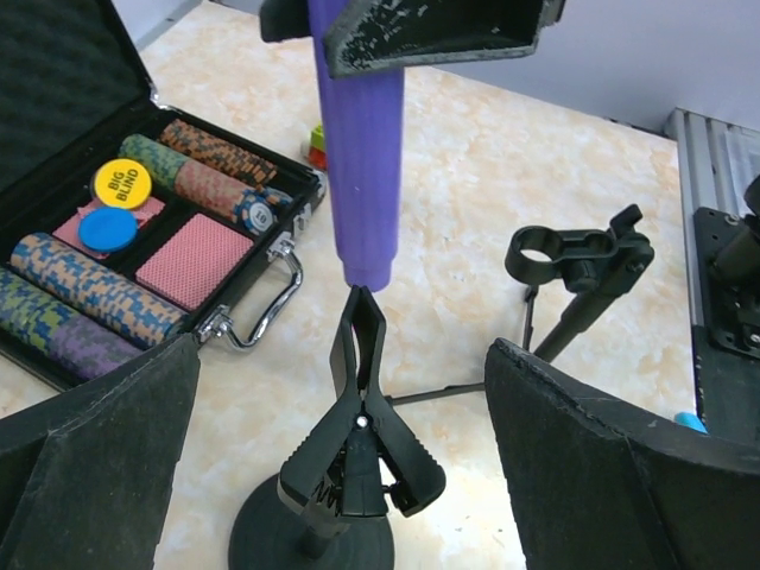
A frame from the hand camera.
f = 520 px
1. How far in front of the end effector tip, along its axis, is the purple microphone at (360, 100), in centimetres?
9.0 cm in the pointing direction.
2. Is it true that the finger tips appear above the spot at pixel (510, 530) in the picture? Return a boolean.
True.
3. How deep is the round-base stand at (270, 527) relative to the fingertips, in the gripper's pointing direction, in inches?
About 0.6 in along the axis.
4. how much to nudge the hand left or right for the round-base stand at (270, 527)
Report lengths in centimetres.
4.4 cm to the left to line up with the round-base stand at (270, 527).
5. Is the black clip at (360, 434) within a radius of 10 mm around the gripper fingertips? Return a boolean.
false
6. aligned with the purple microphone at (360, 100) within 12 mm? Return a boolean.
false
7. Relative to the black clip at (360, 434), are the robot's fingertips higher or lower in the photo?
The robot's fingertips are higher in the photo.
